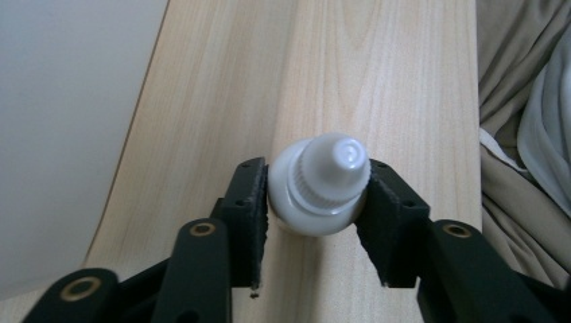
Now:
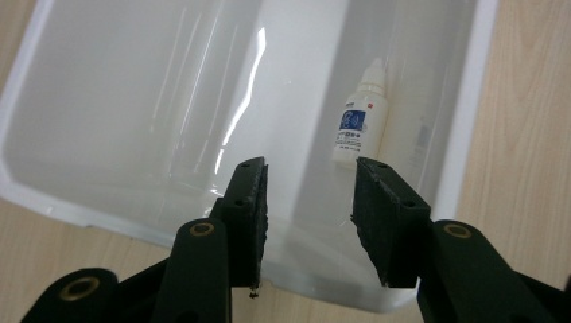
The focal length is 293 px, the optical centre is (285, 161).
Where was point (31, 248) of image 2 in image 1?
out of view
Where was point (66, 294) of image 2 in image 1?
on the gripper
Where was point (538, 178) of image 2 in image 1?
[390, 152]
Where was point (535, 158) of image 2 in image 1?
[383, 123]
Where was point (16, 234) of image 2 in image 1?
out of view
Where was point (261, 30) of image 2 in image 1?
out of view
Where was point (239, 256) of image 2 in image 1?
on the gripper
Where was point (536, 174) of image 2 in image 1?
[387, 146]
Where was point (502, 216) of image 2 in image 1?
hidden
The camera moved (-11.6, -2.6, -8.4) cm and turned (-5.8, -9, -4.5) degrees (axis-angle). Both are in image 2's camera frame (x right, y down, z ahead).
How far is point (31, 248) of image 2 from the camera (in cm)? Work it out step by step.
Same point in image 1: out of view, so can't triangulate
Estimated depth ≈ 24.8 cm
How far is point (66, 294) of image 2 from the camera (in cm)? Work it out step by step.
Same point in image 1: it moves with the camera, so can't triangulate
Estimated depth ≈ 5.3 cm
